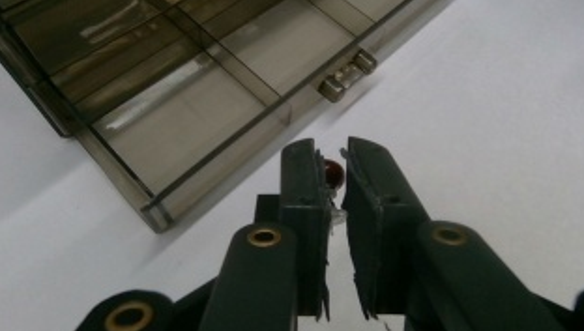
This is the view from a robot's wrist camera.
What's the 3D distance the point at (347,73) to the spot at (188,144)?
about 3.3 inches

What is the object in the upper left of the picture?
It is a translucent, brownish-grey plastic box divided into compartments.

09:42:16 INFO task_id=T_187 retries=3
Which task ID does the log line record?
The log line records the task ID T_187.

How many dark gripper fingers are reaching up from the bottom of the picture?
There are two gripper fingers.

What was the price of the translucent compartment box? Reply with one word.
Unknown

